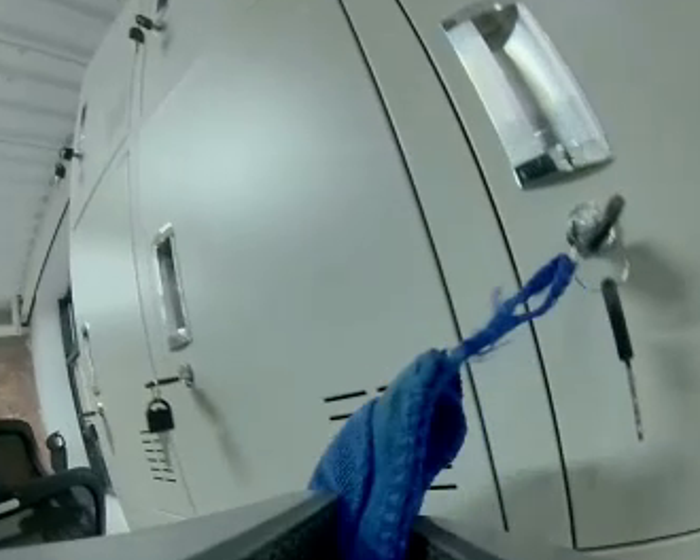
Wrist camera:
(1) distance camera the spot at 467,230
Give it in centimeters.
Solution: Approximately 13.9 cm.
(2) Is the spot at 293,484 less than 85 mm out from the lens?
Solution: No
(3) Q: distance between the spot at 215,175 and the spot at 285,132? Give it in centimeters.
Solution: About 7.4 cm.
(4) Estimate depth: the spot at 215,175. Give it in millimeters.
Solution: 242 mm from the camera.
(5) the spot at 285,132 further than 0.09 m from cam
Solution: Yes
